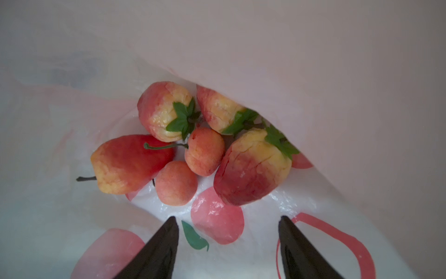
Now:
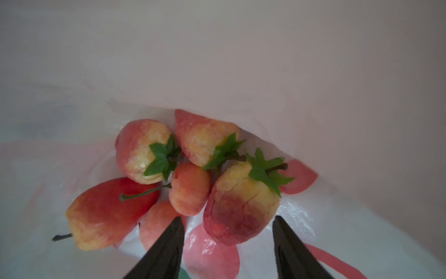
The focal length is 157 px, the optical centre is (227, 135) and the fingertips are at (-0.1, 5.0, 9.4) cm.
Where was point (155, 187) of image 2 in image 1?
[173, 144]
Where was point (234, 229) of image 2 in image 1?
[244, 187]
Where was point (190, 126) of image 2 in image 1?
[213, 91]
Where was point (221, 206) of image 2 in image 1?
[234, 165]
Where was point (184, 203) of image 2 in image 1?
[198, 162]
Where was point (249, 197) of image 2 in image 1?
[263, 159]
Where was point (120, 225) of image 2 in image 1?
[139, 175]
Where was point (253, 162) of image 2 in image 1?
[269, 130]
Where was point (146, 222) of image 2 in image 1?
[162, 174]
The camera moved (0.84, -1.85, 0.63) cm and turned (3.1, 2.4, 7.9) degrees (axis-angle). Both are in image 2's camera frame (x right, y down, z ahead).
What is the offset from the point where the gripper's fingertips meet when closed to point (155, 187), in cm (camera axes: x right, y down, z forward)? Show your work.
In image 1: (173, 144)
Lens distortion: small, but non-square pixels can throw off triangulation
Depth ~ 14.4 cm
Right of the camera ~ -6.7 cm
Down from the camera ~ 4.4 cm
Offset = (right, down, depth) - fingertips = (-6.7, 4.4, 14.4) - (-0.1, 5.0, 9.4) = (-6.6, -0.6, 5.0) cm
Between the fingers? no
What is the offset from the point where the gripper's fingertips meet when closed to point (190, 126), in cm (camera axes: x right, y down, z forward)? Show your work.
In image 1: (213, 91)
Lens distortion: small, but non-square pixels can throw off triangulation
Depth ~ 12.2 cm
Right of the camera = (x - centre x) * depth / focal length = (190 - 227) * 12.2 / 157 = -2.9 cm
Down from the camera = (y - centre y) * depth / focal length = (126 - 135) * 12.2 / 157 = -0.7 cm
Offset = (right, down, depth) - fingertips = (-2.9, -0.7, 12.2) - (-0.1, 5.0, 9.4) = (-2.8, -5.7, 2.8) cm
Between the fingers? no
